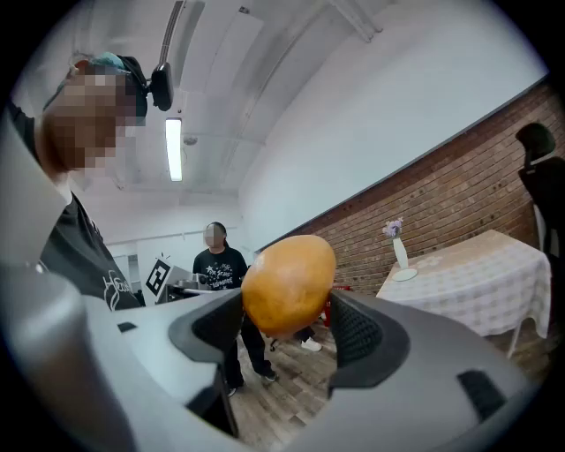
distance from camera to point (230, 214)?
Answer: 3.22 metres.
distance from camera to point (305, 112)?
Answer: 1.40 metres.
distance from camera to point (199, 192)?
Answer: 2.92 metres.
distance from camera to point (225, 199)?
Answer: 3.28 metres.
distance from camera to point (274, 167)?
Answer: 2.06 metres.
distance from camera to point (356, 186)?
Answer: 1.11 metres.
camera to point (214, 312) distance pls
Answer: 0.07 metres.
